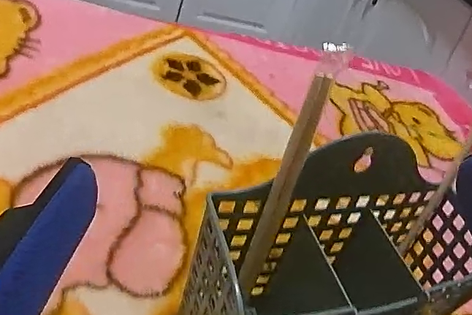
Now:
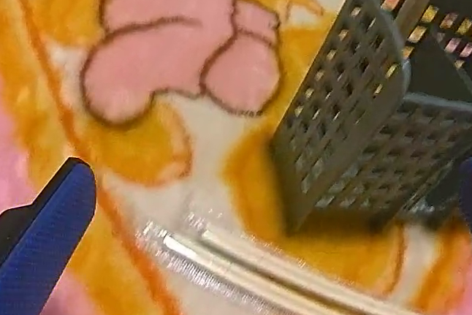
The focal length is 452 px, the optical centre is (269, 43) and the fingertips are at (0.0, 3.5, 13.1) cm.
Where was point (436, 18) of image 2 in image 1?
[307, 206]
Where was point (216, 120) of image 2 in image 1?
[123, 307]
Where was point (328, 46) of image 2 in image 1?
[197, 253]
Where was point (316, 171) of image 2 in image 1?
out of view
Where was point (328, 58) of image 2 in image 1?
[198, 265]
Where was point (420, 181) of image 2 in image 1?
out of view
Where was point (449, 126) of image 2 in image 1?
out of view
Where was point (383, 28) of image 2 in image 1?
[223, 266]
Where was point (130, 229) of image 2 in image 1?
out of view
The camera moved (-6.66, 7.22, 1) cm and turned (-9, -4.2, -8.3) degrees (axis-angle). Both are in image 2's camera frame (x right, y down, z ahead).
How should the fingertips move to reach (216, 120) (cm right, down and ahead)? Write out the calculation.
Match in image 1: (123, 307)
Lens distortion: too large to triangulate
Depth ≈ 27.0 cm
Right of the camera = (x − centre x) × depth / focal length = (216 − 269) × 27.0 / 452 = -3.2 cm
Down from the camera = (y − centre y) × depth / focal length = (120 − 43) × 27.0 / 452 = 4.6 cm
From the fingertips = (right, down, depth) − fingertips = (-3.2, 4.6, 27.0) − (0.0, 3.5, 13.1) = (-3.2, 1.1, 13.9) cm
If I closed now, would that point be between the fingertips? no
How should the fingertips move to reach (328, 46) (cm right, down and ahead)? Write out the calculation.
Match in image 1: (197, 253)
Lens distortion: too large to triangulate
Depth ≈ 23.5 cm
Right of the camera = (x − centre x) × depth / focal length = (328 − 269) × 23.5 / 452 = 3.1 cm
Down from the camera = (y − centre y) × depth / focal length = (46 − 43) × 23.5 / 452 = 0.2 cm
From the fingertips = (right, down, depth) − fingertips = (3.1, 0.2, 23.5) − (0.0, 3.5, 13.1) = (3.1, -3.3, 10.4) cm
If I closed now, would that point be between the fingertips? no
